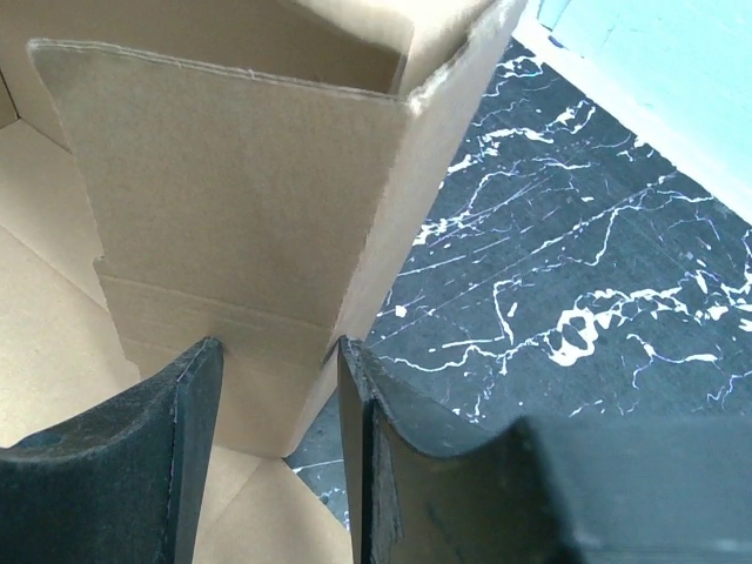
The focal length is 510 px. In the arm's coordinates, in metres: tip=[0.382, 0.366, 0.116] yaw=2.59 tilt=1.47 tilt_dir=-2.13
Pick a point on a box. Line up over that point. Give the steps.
Box: at (237, 194)
Spot straight below the gripper: (276, 347)
Error right in the image ≈ -0.011 m
Error up in the image ≈ 0.005 m
Image right, in the arm's axes = (cos(yaw), sin(yaw)) = (cos(2.59), sin(2.59)) = (-0.852, 0.524)
Image up, in the arm's axes = (-sin(yaw), cos(yaw)) = (-0.524, -0.852)
Move = error right * image right + error up * image up = -0.011 * (-0.852, 0.524) + 0.005 * (-0.524, -0.852) = (0.007, -0.010) m
New position = tip + move = (0.382, 0.366) + (0.007, -0.010) = (0.389, 0.356) m
Distance to move = sqrt(0.007^2 + (-0.010)^2) = 0.012 m
Lined up before moving (within 0.02 m)? 0.012 < 0.02, so yes
